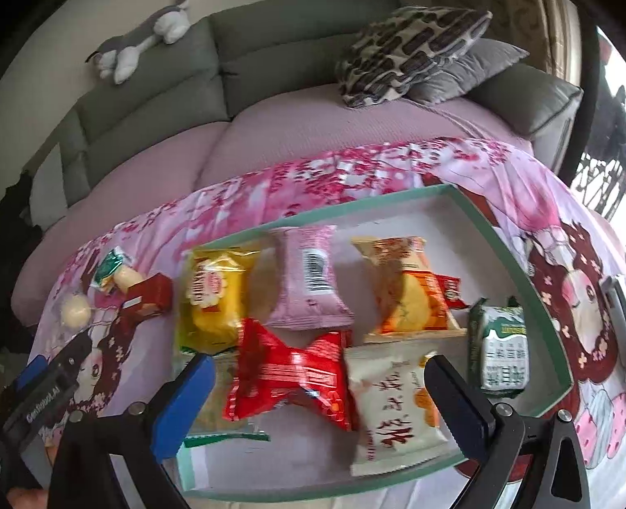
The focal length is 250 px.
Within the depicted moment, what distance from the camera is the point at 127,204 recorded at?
1.624ft

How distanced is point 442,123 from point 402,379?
48.5cm

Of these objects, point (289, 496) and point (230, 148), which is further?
point (230, 148)

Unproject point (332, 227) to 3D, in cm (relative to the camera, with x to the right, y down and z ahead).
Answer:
(1.7, -2.3, 21.6)

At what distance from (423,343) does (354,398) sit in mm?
62

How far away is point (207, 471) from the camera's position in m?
0.129

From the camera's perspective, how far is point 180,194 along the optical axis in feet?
1.571

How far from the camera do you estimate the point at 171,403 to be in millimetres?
62

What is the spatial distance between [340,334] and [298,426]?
75 mm

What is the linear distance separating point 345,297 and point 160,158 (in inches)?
29.20

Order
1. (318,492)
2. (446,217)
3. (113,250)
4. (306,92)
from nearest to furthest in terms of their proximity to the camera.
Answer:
1. (318,492)
2. (446,217)
3. (113,250)
4. (306,92)

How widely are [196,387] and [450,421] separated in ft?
0.324

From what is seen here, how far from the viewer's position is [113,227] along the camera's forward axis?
41.6 centimetres

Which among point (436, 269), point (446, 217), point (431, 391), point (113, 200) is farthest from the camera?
point (113, 200)

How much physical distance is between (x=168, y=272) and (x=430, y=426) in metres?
0.311

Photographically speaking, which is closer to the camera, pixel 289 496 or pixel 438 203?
pixel 289 496

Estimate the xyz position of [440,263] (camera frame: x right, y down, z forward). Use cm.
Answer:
(11.6, 0.6, 20.9)

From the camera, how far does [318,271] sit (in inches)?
7.26

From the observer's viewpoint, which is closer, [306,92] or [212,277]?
[212,277]

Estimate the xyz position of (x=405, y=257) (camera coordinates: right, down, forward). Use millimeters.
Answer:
(66, 1, 172)

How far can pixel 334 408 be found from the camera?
5.20 inches

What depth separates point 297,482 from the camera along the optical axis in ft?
0.392

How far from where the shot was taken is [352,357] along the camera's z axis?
0.527 ft
